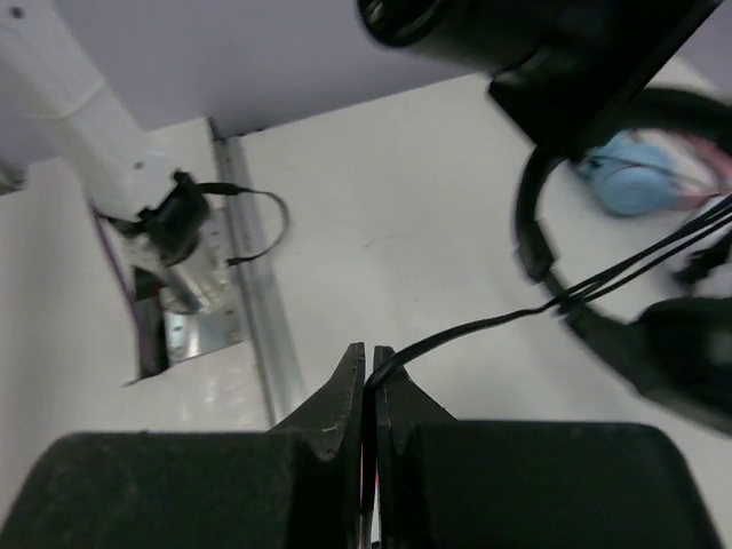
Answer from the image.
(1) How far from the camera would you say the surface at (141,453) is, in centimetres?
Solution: 3.3 cm
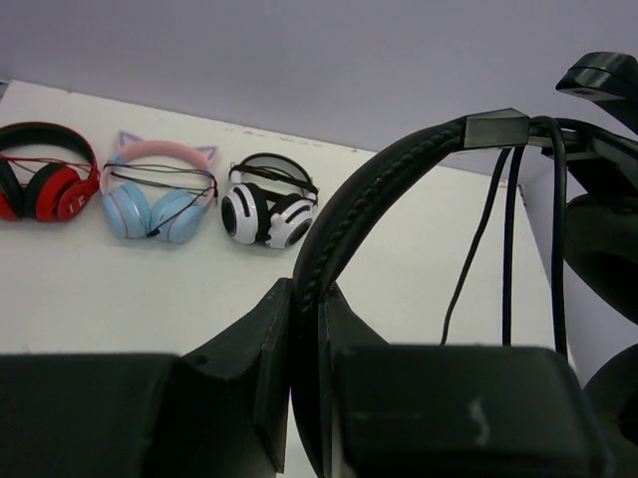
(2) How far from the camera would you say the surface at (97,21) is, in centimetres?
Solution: 59.3 cm
